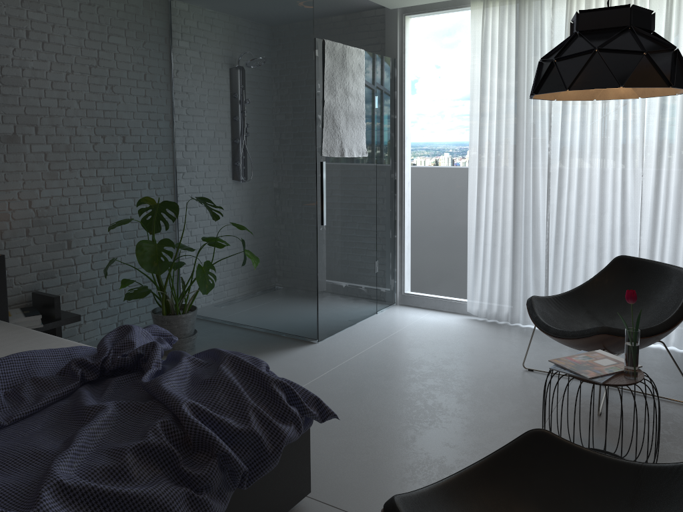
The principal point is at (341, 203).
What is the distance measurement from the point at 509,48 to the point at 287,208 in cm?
202

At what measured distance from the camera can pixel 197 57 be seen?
4.54 m

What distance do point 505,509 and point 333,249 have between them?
2645 mm

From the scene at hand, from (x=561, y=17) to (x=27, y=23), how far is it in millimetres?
3566

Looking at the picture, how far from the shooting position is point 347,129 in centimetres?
432

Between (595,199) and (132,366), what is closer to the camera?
(132,366)

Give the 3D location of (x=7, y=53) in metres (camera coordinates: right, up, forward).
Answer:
(-2.05, 0.92, 3.62)

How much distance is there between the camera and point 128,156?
4.40m

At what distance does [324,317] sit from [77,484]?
111 inches

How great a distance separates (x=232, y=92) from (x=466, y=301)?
8.15 ft

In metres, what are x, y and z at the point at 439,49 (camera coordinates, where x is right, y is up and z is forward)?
(0.80, 1.25, 4.80)

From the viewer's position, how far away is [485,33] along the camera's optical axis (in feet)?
14.5

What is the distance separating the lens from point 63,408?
1923mm

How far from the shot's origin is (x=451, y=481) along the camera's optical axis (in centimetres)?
176

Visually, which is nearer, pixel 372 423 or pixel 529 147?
pixel 372 423

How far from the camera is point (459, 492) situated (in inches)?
68.4

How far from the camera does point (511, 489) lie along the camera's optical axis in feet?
5.82

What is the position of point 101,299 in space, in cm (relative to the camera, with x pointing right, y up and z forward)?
(-174, -70, 425)

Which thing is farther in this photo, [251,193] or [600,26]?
[251,193]

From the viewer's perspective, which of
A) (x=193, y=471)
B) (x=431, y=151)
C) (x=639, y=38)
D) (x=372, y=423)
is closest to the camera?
(x=193, y=471)

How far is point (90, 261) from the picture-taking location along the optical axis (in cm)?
417

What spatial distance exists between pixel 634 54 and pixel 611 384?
4.12 ft

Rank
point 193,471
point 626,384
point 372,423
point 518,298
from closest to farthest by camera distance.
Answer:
1. point 193,471
2. point 626,384
3. point 372,423
4. point 518,298
